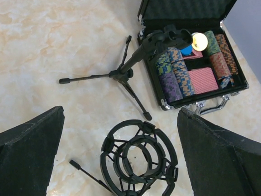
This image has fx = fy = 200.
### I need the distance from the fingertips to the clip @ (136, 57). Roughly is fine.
Around 20 cm

